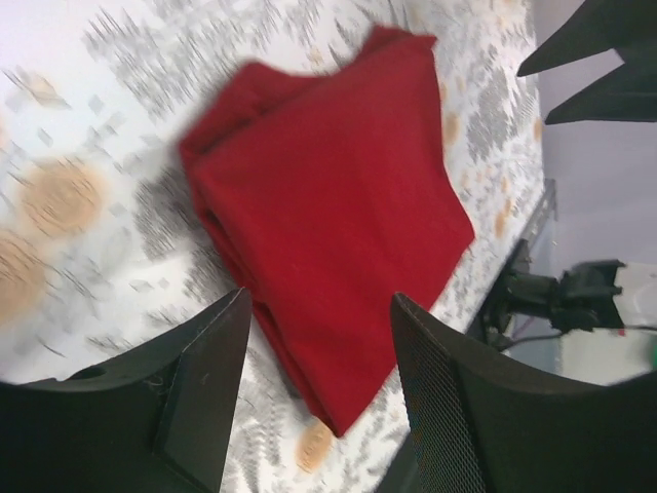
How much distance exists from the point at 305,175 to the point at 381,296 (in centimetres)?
11.4

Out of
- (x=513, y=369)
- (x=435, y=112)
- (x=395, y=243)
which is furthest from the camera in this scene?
(x=435, y=112)

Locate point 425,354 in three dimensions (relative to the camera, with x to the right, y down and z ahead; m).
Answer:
(0.025, 0.025, 0.096)

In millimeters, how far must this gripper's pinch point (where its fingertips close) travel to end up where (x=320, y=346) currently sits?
111

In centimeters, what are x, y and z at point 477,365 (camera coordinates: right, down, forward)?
(3.1, 2.3, 8.0)

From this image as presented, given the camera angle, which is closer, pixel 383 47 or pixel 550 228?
pixel 383 47

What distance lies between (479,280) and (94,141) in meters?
0.476

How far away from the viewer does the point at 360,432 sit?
0.346 meters

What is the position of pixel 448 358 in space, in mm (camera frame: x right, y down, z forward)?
(27, 23, 84)

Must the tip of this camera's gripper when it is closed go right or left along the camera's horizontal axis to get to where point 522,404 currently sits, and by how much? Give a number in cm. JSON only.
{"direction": "right", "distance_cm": 2.7}

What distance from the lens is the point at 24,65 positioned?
14.9 cm

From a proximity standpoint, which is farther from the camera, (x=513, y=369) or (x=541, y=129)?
(x=541, y=129)

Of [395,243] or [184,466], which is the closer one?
[184,466]

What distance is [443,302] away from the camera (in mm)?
447

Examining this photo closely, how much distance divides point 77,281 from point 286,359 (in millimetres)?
127

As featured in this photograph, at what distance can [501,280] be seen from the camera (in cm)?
57.9

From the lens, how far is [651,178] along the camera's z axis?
668 mm

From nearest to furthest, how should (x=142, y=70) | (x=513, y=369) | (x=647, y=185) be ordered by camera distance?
(x=513, y=369)
(x=142, y=70)
(x=647, y=185)

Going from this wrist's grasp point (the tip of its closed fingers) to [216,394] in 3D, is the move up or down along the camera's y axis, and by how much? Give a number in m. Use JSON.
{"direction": "down", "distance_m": 0.020}

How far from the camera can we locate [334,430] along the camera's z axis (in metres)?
0.269

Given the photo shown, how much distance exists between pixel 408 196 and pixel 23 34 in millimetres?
249

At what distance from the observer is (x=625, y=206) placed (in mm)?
716

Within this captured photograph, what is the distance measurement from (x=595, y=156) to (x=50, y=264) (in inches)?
31.83

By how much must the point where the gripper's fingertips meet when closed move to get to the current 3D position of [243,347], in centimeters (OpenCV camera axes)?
(-2.5, 1.6, -0.9)

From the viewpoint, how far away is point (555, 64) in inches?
12.04

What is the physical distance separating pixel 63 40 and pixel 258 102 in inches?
3.65

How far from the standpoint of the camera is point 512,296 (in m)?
0.577
